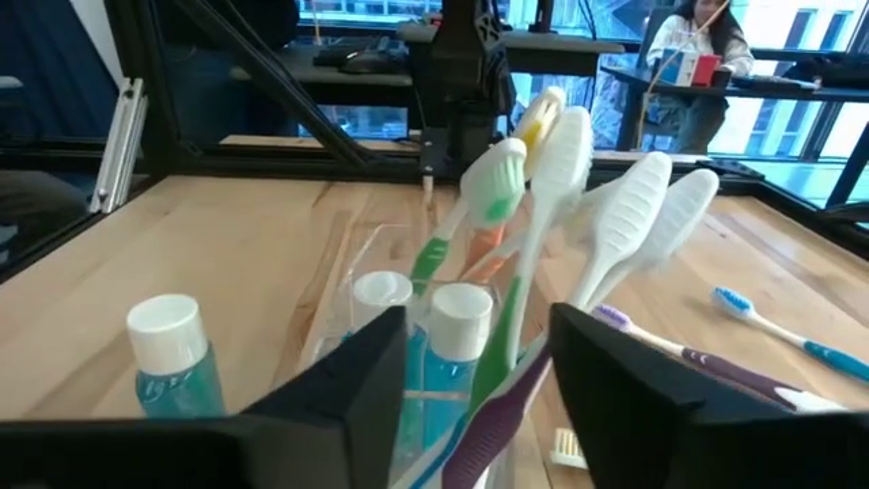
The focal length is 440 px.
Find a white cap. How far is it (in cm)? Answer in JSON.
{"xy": [164, 321], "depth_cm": 14.9}
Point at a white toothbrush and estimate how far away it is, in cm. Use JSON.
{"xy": [626, 212], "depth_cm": 11.3}
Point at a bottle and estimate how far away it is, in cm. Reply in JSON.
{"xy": [179, 393], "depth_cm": 15.7}
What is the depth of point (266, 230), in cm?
40.5
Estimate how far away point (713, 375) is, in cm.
26.6
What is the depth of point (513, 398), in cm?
9.1
